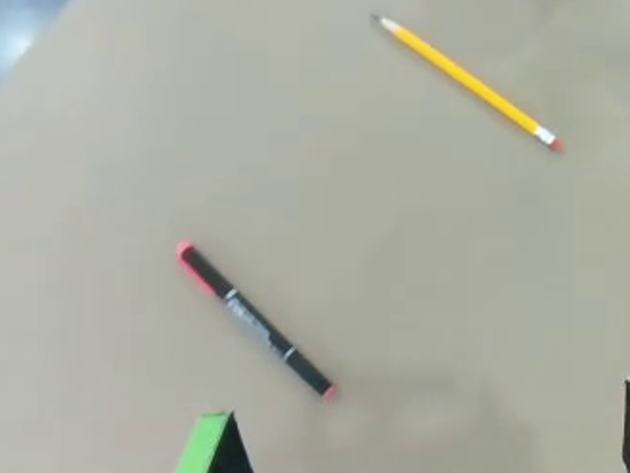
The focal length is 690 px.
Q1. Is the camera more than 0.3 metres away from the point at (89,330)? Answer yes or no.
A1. Yes.

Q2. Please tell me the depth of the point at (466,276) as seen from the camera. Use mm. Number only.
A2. 424

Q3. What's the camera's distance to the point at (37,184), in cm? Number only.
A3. 48.9

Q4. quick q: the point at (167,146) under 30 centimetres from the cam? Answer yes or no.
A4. No.

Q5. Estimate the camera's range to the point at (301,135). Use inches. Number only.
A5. 18.2

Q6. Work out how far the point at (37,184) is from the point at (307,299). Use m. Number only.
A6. 0.222

